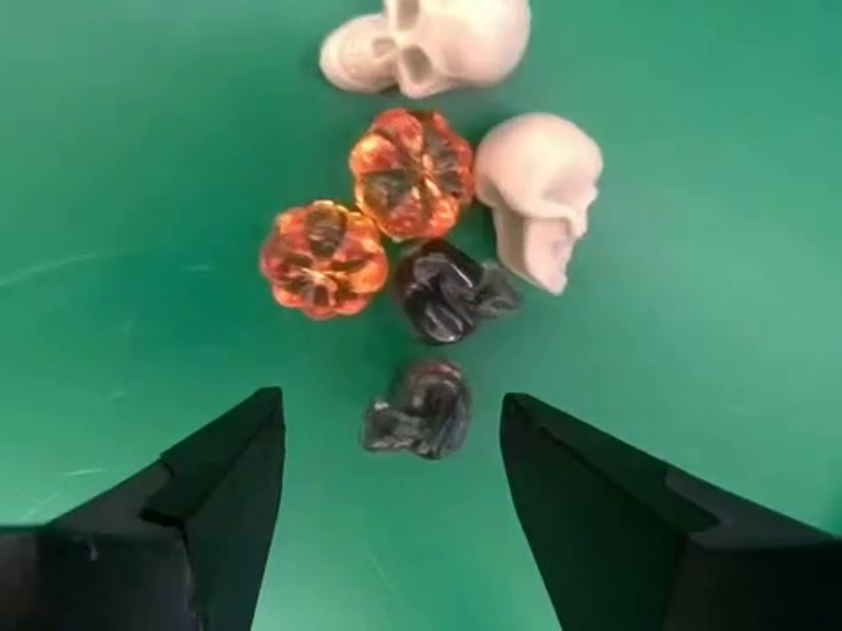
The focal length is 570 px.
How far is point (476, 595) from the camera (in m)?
0.139
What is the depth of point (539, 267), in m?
0.099
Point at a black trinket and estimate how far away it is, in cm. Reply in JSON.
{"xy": [418, 409], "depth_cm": 11.5}
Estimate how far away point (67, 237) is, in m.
0.107
